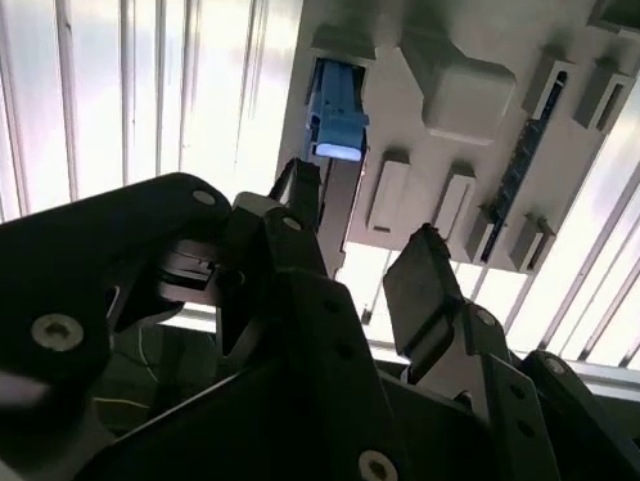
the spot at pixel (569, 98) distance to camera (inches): 13
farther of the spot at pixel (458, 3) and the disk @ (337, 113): spot at pixel (458, 3)
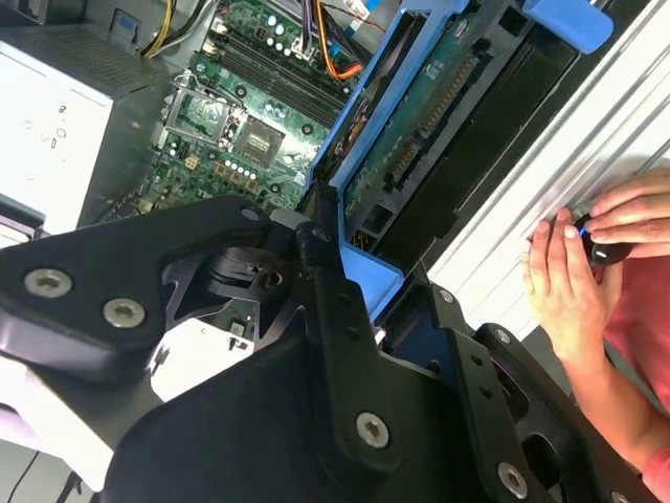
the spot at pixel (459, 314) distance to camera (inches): 5
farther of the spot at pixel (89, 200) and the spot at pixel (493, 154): spot at pixel (89, 200)
